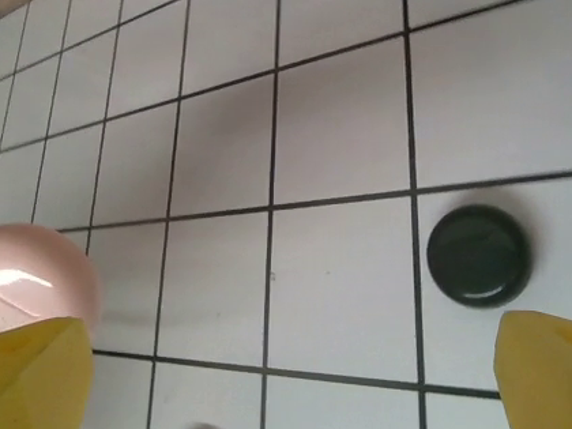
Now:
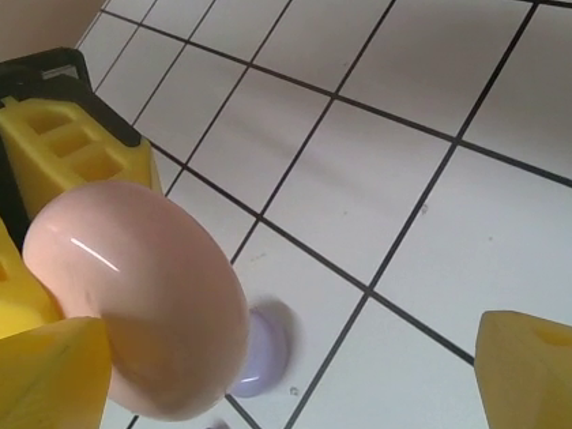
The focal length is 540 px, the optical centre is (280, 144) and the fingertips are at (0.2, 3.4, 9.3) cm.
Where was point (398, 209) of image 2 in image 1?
[254, 286]
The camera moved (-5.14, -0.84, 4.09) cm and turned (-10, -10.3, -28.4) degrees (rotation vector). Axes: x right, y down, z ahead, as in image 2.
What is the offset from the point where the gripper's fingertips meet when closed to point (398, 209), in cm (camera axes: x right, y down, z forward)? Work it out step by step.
Match in image 1: (254, 286)
Lens distortion: small
Corrected for the turn = (254, 286) rotated by (10, 10.3, 28.4) degrees = (307, 187)
Shift in x = 307 − 398 = -91 px
Pixels from centre = 307 − 280 = 27 px
Depth = (focal length × move right − pixels from centre × move ahead) / shift = (540 × (-5.14) − 27 × 4.09) / (-91) = (-2775.6 − 110.43) / (-91) = -2886.03 / (-91) = 31.7 cm
Right of the camera = (x − centre x) × depth / focal length = (398 − 280) × 31.7 / 540 = 6.9 cm
Down from the camera = (y − centre y) × depth / focal length = (209 − 144) × 31.7 / 540 = 3.8 cm
Offset = (right, down, depth) − fingertips = (6.9, 3.8, 31.7) − (0.2, 3.4, 9.3) = (6.7, 0.4, 22.4) cm
Between the fingers? no
